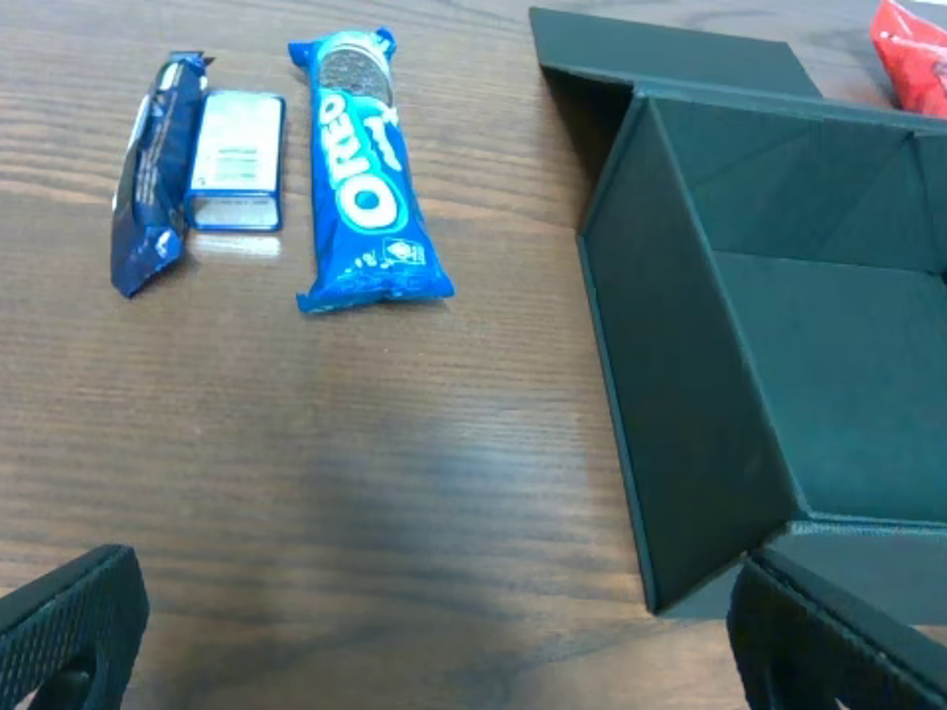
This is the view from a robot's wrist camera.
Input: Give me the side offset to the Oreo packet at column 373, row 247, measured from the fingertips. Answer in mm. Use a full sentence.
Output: With respect to the gripper tips, the lateral displacement of the Oreo packet at column 373, row 247 is 22 mm to the left.
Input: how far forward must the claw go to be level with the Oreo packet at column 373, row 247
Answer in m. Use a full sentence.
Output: Depth-wise, along the approach, the Oreo packet at column 373, row 247 lies in front of the fingers by 0.167 m.
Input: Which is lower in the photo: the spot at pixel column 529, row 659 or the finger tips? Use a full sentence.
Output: The spot at pixel column 529, row 659 is lower in the photo.
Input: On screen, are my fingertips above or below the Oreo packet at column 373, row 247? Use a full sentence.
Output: The fingertips appear below the Oreo packet at column 373, row 247 in the picture.
